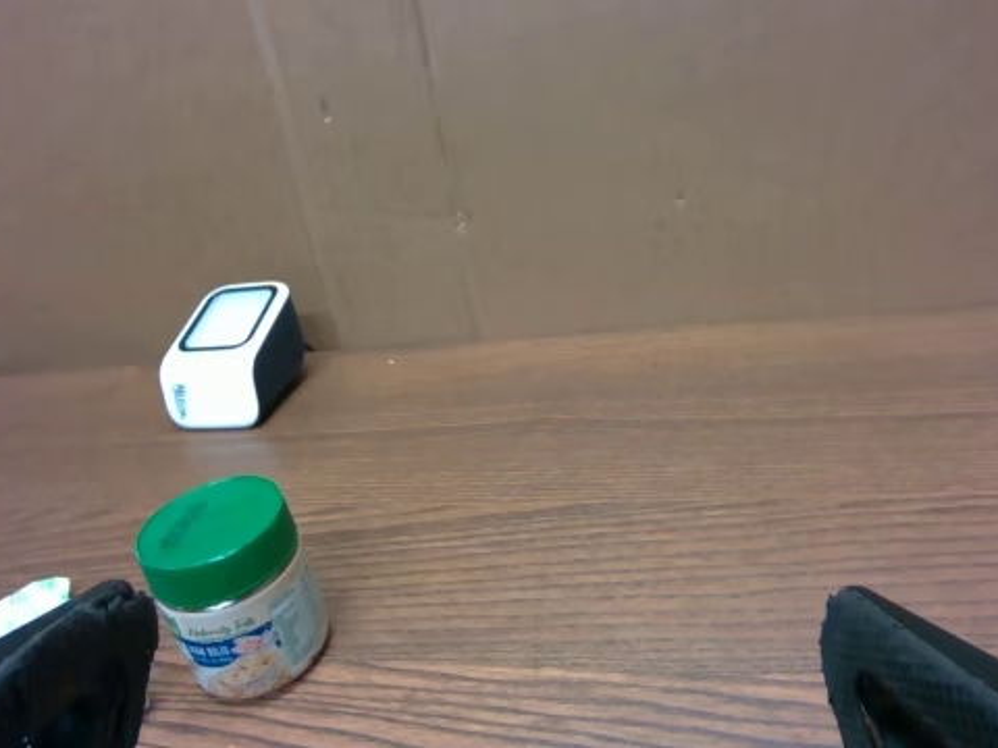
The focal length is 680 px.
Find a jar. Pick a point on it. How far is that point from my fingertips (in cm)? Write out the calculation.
Where the fingertips would meet: at (499, 618), depth ≈ 9.5 cm
Jar: at (223, 562), depth ≈ 27.9 cm
Forward = object depth − fingertip depth = 27.9 − 9.5 = 18.4 cm
Right of the fingertips ≈ -11.5 cm
Down from the fingertips ≈ 4.4 cm
Total distance = √(forward² + right² + down²) = √(18.4² + (-11.5)² + 4.4²) = 22.1 cm
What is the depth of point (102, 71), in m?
0.61
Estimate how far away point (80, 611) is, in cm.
7.8
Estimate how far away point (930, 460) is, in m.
0.39
